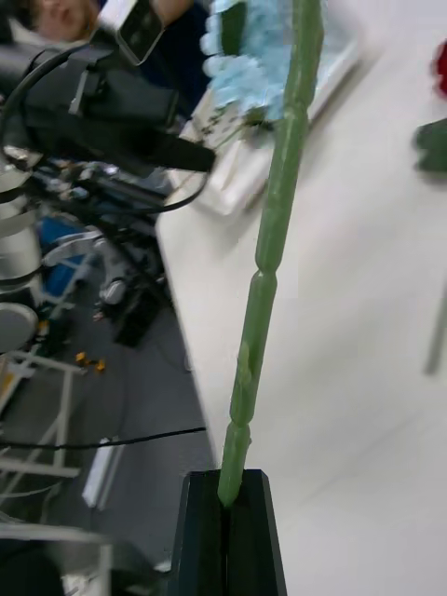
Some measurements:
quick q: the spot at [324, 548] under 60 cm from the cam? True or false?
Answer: true
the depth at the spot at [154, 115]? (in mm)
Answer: Roughly 248 mm from the viewpoint.
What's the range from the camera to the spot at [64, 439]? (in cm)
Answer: I'd say 314.9 cm.
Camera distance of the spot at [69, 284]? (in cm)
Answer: About 491.4 cm from the camera.
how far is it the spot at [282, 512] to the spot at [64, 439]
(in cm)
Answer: 325.3 cm or so.
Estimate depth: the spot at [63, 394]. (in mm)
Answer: Somewhere near 3355 mm.
